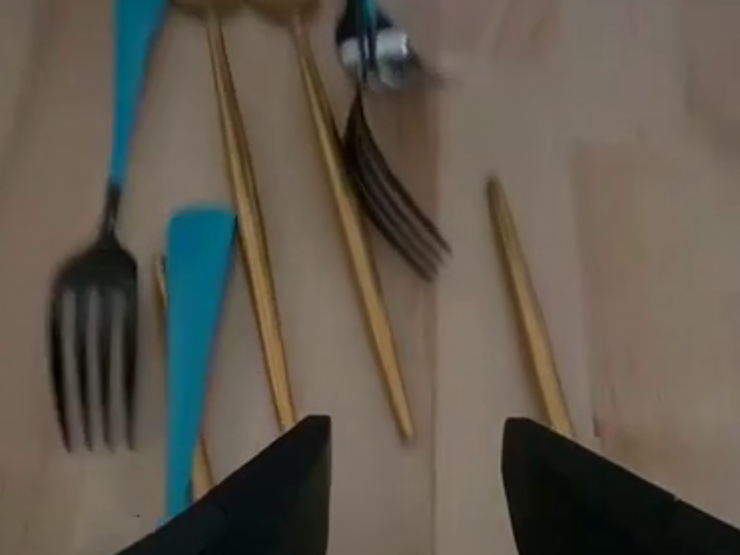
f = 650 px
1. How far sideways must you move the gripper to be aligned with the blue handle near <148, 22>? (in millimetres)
left: 87 mm
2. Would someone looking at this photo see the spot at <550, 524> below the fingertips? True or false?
true
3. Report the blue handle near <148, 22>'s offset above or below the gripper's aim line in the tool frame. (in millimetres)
up: 83 mm
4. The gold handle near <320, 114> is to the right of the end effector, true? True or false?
false
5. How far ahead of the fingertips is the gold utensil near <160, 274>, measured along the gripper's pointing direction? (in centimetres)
8.8 cm
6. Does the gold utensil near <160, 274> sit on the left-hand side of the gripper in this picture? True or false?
true
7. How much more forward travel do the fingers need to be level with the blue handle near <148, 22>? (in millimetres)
151 mm
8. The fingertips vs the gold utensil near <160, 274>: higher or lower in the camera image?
lower
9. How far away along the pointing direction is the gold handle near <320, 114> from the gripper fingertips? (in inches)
5.2 in
